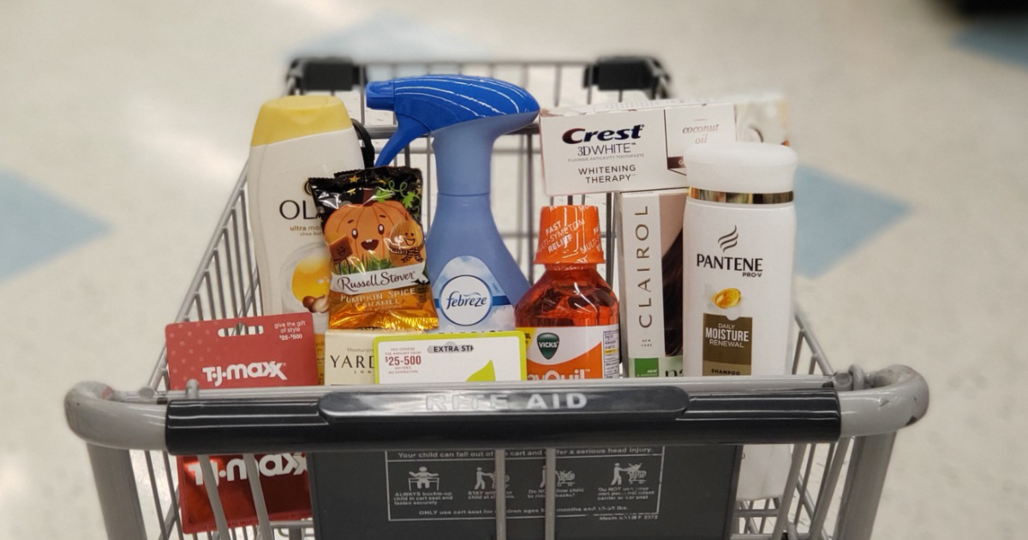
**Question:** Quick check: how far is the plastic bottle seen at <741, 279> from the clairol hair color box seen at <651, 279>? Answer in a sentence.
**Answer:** The distance separating the plastic bottle seen at <741, 279> and the clairol hair color box seen at <651, 279> is roughly 8.8 centimetres.

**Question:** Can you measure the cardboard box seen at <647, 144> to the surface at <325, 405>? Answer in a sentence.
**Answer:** The 3D distance between the cardboard box seen at <647, 144> and the surface at <325, 405> comes to 29.4 centimetres.

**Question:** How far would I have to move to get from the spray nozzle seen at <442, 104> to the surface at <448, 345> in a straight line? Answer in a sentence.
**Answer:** The real-world distance between the spray nozzle seen at <442, 104> and the surface at <448, 345> is approximately 17.8 centimetres.

